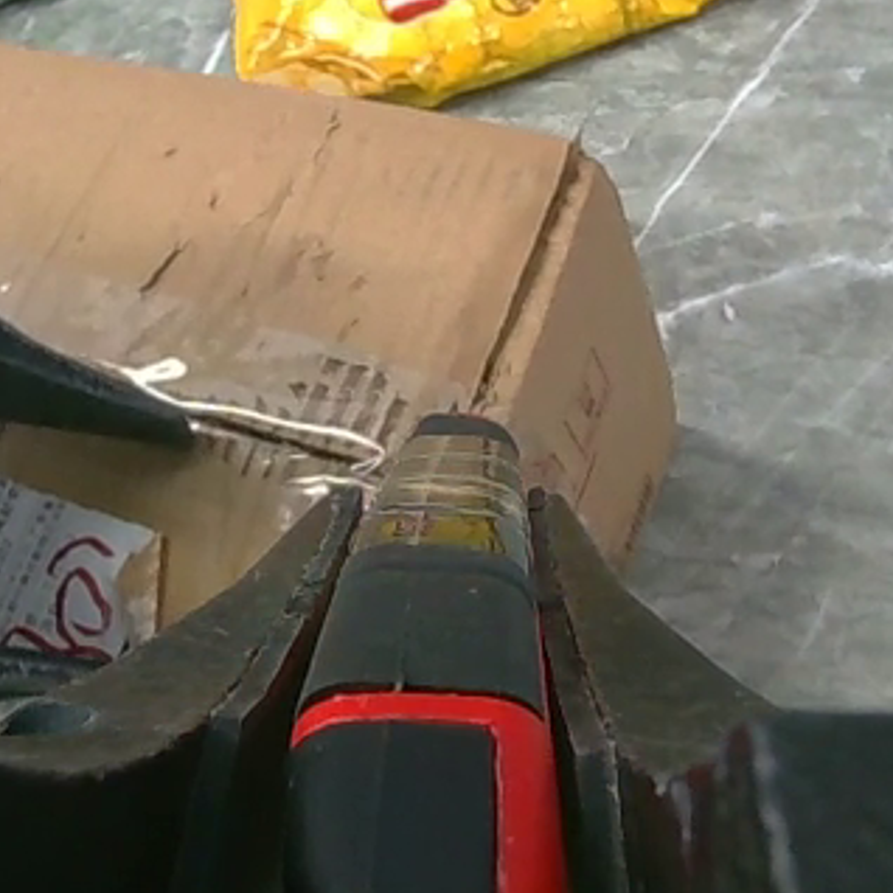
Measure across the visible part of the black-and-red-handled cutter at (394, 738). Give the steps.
Physical size ≈ 1.8 cm
Opposite edges: (293, 738), (551, 738)
Size in the image = 551 − 293 = 258 px
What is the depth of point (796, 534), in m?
0.403
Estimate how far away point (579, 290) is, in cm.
26.5
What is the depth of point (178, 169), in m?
0.289
